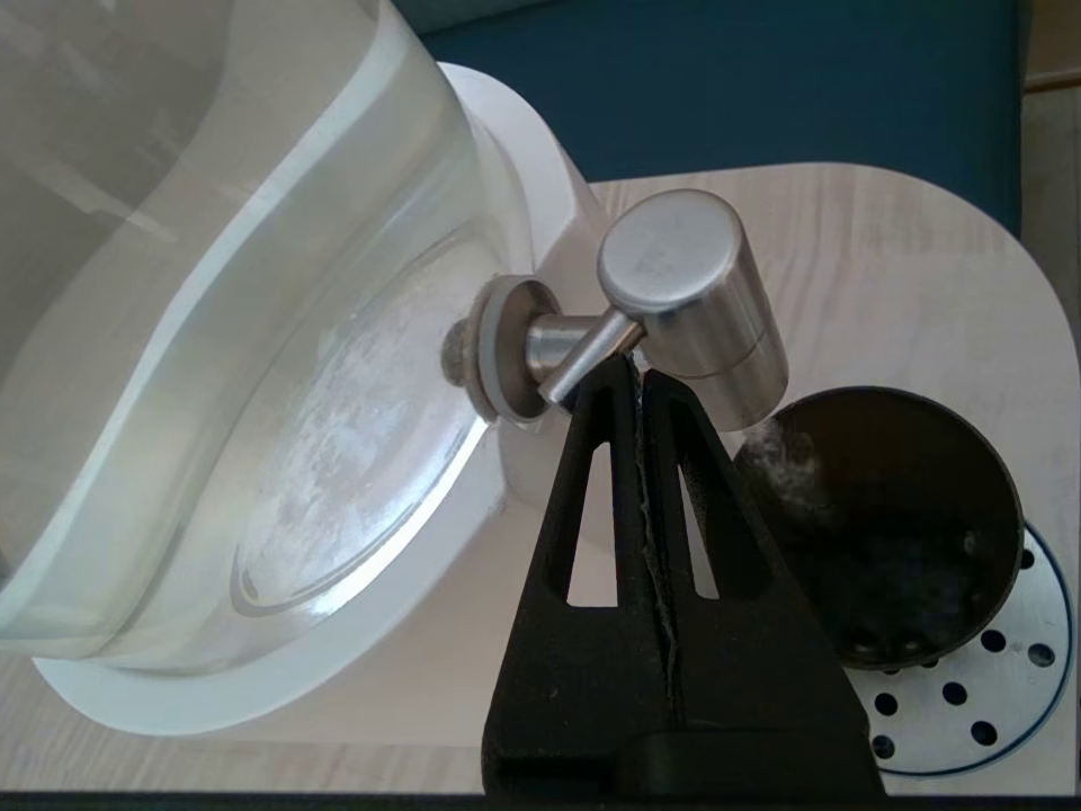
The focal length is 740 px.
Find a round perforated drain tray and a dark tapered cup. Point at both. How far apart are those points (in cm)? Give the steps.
Round perforated drain tray: pixel (980, 698), depth: about 26.2 cm
Dark tapered cup: pixel (911, 528), depth: about 19.4 cm
Difference in the image plane: about 9.2 cm
Depth difference = 26.2 - 19.4 = 6.8 cm
Distance = sqrt(difference in the image plane^2 + depth difference^2) = sqrt(9.2^2 + 6.8^2) = 11.4 cm
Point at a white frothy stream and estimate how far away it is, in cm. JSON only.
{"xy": [785, 461], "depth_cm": 21.1}
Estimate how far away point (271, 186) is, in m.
0.13
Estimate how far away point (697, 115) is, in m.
0.94
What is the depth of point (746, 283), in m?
0.12
